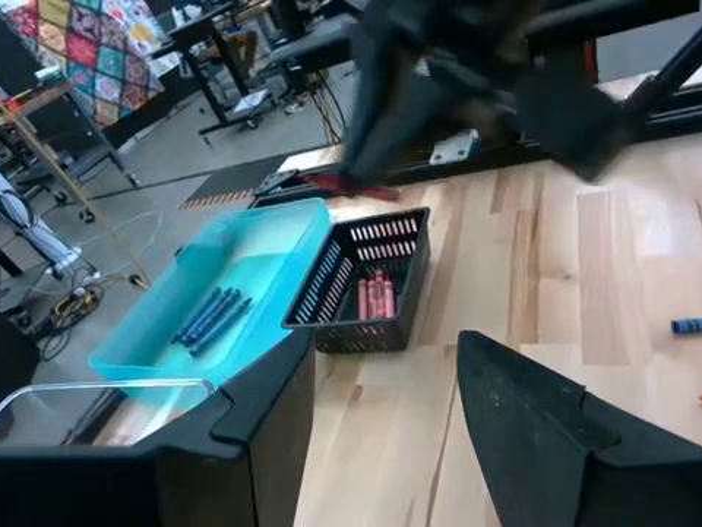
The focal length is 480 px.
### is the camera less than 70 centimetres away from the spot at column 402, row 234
yes

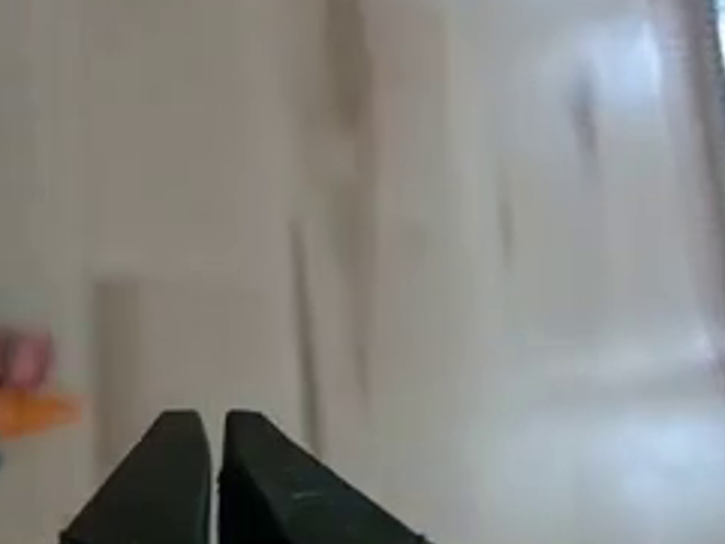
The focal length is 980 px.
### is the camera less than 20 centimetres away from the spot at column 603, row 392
no

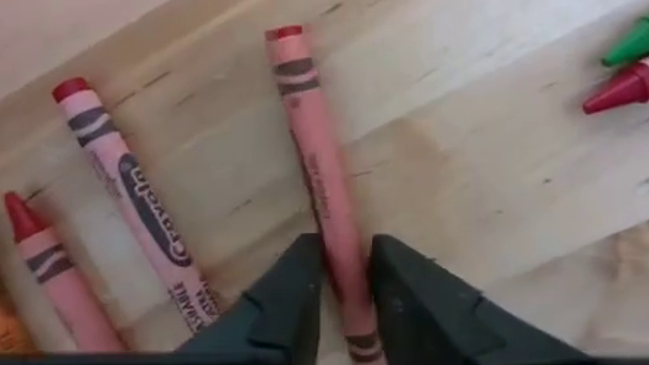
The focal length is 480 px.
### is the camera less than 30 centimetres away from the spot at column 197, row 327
yes

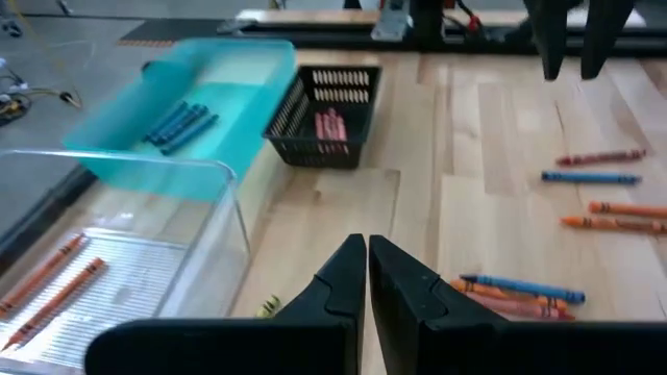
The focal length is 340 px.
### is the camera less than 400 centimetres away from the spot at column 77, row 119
yes

